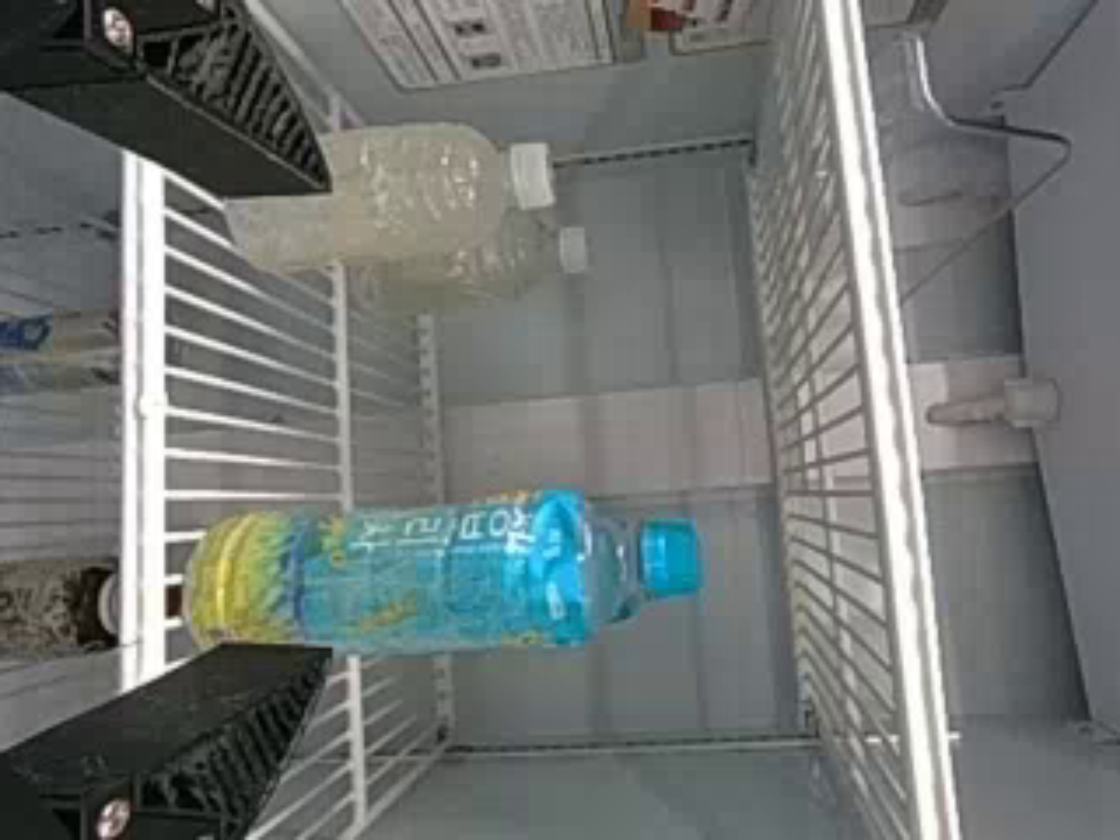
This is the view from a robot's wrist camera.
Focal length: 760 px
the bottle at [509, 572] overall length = 8.1 inches
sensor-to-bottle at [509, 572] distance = 11.3 inches
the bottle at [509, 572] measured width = 2.2 inches
